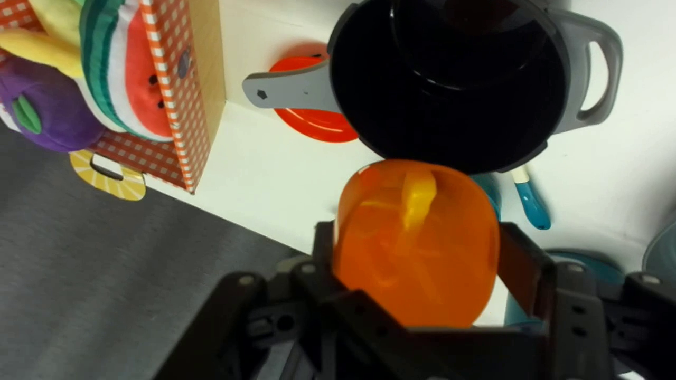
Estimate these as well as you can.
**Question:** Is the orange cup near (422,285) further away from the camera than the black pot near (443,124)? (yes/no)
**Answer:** No.

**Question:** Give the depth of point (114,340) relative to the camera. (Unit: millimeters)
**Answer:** 845 mm, roughly.

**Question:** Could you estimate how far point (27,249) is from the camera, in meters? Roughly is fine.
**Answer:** It's roughly 0.88 m from the lens.

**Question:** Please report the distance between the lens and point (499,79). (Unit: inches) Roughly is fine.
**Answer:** Approximately 10 in.

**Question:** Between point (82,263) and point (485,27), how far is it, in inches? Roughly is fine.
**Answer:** Close to 39 in.

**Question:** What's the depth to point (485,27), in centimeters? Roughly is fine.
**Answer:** It's about 23 cm away.

